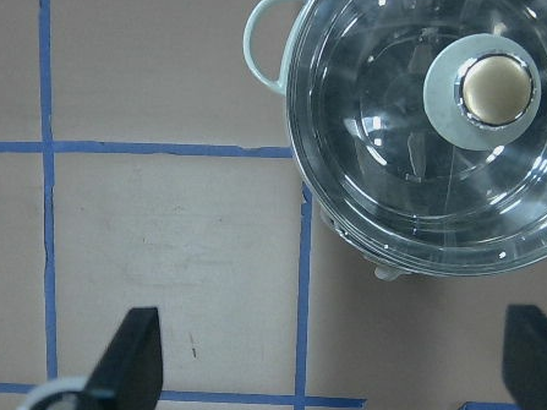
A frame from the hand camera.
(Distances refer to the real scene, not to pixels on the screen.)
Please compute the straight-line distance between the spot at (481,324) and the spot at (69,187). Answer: ~40.2 centimeters
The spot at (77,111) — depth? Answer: ~52.0 centimeters
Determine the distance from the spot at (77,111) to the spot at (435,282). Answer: ~36.1 centimeters
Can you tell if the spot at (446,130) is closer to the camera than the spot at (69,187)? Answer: yes
